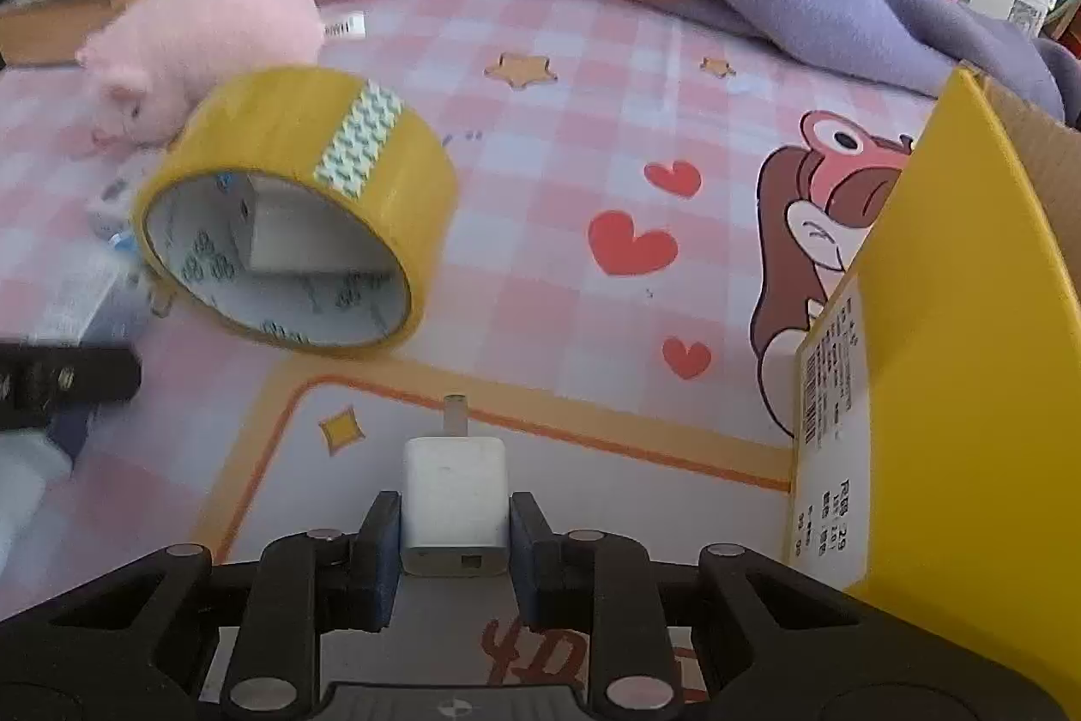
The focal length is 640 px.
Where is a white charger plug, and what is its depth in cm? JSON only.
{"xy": [455, 498], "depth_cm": 13.2}
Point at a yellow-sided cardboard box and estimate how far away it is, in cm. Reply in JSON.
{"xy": [975, 487], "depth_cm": 8.0}
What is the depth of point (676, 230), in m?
0.23
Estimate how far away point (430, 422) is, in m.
0.19
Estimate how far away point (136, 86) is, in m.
0.22
